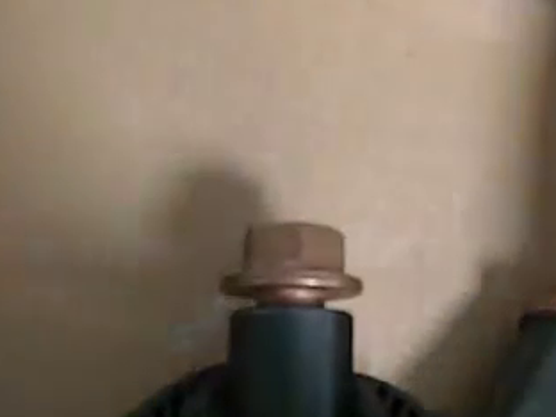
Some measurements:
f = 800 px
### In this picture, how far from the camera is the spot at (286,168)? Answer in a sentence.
The distance from the camera to the spot at (286,168) is 158 mm.

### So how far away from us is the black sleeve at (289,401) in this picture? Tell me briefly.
The black sleeve at (289,401) sits 112 mm from the camera.

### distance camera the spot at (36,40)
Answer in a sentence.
From where the picture was taken, the spot at (36,40) is about 160 mm away.

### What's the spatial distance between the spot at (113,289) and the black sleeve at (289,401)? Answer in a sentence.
The estimated distance from the black sleeve at (289,401) to the spot at (113,289) is 51 mm.

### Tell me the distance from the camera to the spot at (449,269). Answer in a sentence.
The spot at (449,269) lies at roughly 155 mm from the camera.

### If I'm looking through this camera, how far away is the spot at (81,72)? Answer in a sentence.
The photo places the spot at (81,72) at a depth of 159 mm.

